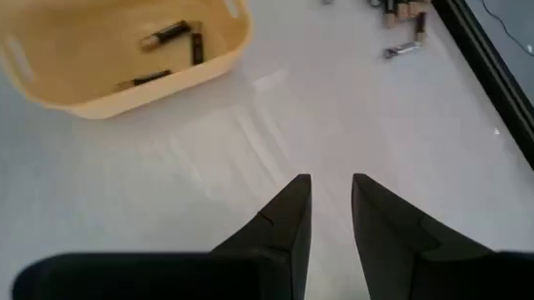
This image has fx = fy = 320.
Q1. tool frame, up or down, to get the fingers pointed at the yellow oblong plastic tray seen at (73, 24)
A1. Up.

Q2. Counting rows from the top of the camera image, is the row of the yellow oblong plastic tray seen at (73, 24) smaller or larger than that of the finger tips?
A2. Smaller.

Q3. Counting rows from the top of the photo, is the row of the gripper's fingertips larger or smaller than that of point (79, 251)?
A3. Smaller.

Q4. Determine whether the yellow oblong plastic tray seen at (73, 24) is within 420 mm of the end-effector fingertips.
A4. Yes.

